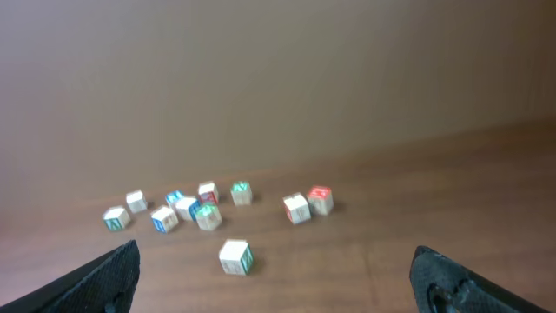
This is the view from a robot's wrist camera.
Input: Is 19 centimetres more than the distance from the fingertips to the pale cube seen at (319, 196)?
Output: No
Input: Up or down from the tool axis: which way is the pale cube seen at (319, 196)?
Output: Down
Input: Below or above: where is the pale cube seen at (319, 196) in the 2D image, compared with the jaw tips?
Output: Above
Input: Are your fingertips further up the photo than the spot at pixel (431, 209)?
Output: No
